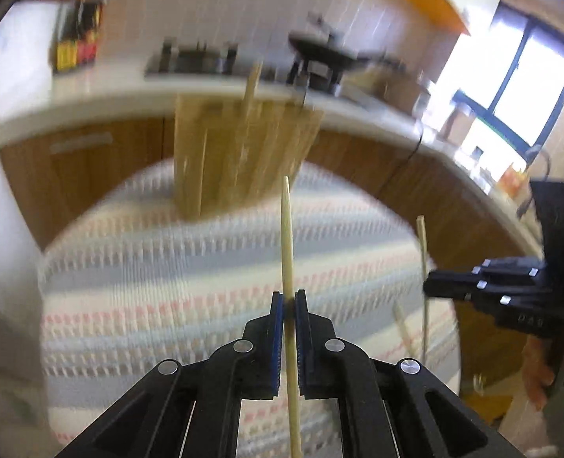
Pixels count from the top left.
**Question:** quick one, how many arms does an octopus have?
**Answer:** eight

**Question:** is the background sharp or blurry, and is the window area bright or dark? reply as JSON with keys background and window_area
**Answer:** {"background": "blurry", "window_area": "bright"}

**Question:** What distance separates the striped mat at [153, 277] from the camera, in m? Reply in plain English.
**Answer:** Close to 0.23 meters.

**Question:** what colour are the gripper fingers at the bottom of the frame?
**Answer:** black

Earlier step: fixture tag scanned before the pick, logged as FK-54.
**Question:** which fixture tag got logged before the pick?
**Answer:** FK-54

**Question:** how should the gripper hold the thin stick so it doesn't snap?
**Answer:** light grip, no sideways bending

